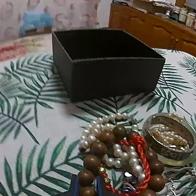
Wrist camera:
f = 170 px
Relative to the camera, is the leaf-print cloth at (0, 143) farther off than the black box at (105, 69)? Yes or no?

No

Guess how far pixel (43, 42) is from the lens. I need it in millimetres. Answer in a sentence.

From the lens, pixel (43, 42) is about 1155 mm away.

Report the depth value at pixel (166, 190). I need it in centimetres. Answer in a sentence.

The range from the camera to pixel (166, 190) is 12.9 cm.

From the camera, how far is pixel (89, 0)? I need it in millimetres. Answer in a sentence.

The range from the camera to pixel (89, 0) is 1918 mm.

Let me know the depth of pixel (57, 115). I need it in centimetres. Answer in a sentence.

The distance between the lens and pixel (57, 115) is 18.9 cm.

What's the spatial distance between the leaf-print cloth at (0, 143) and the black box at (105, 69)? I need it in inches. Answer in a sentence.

The estimated distance from the black box at (105, 69) to the leaf-print cloth at (0, 143) is 5.4 in.

